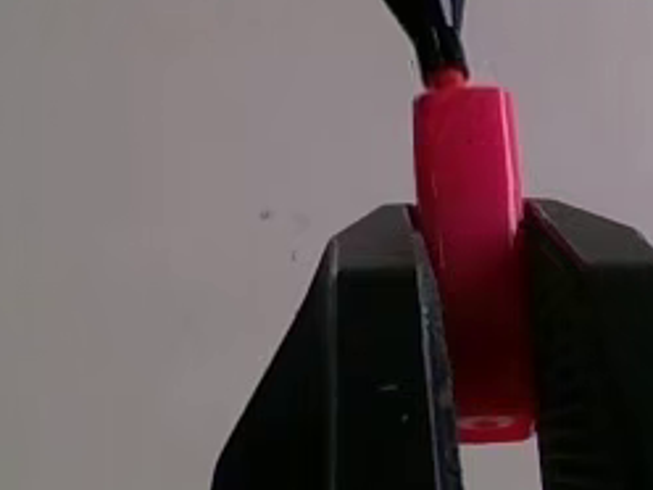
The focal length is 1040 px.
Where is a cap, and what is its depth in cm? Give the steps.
Location: (470, 230)
Opposite edges: (463, 74), (484, 444)
Span in pixels = √((484 - 463)² + (444 - 74)²) = 371 px
Real span ≈ 3.5 cm
Depth = focal length × real span / span in pixels = 1040 × 3.5 / 371 = 9.8 cm
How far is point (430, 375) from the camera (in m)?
0.069
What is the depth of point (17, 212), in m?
0.204
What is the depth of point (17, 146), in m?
0.211
